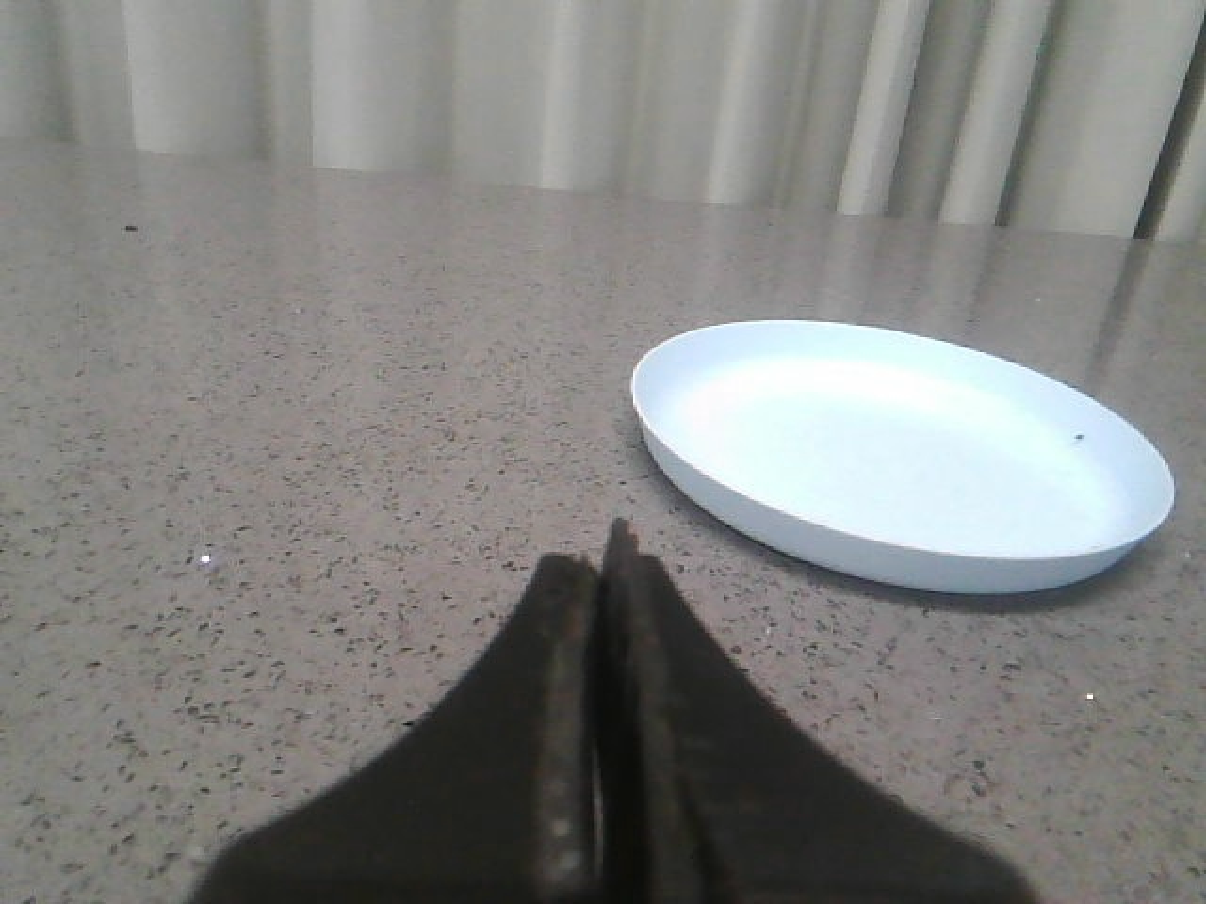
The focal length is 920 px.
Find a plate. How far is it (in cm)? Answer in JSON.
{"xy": [890, 456], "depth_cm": 34.6}
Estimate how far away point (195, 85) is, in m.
0.700
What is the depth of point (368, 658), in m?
0.222
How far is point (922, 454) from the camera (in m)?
0.350
